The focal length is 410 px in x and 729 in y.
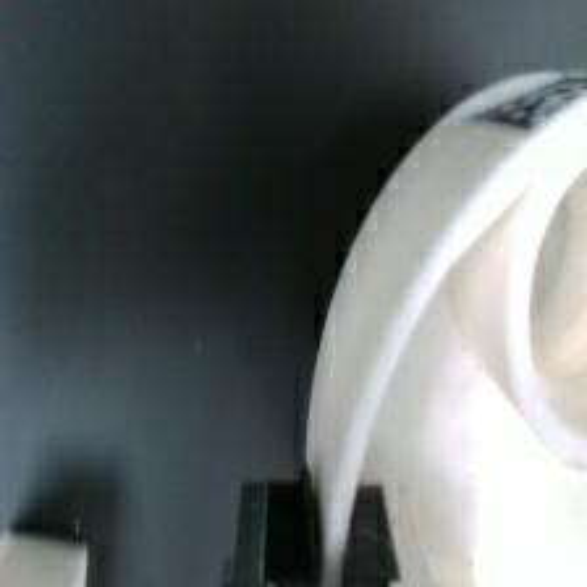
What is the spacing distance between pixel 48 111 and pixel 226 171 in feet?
0.138

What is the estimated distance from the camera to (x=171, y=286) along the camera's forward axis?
0.108m

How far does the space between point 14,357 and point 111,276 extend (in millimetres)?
27

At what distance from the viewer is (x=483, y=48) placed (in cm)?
11.3

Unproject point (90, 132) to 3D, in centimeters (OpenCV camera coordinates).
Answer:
(-5.0, -2.1, 10.0)

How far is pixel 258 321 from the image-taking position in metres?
0.114

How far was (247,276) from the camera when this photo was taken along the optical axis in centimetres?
11.1

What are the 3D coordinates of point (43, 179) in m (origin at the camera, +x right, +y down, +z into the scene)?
(-0.061, -0.015, 0.100)

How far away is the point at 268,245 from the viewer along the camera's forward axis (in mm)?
111

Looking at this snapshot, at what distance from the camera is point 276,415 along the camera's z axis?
0.388ft

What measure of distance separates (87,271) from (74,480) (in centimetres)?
3.3

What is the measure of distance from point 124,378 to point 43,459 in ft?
0.080

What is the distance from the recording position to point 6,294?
0.335 ft

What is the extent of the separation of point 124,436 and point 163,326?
0.020 m

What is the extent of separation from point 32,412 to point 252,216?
63 millimetres

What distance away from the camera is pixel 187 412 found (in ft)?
0.372

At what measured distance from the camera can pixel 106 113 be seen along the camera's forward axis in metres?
0.100

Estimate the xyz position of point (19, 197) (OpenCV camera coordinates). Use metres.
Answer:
(-0.067, -0.012, 0.100)
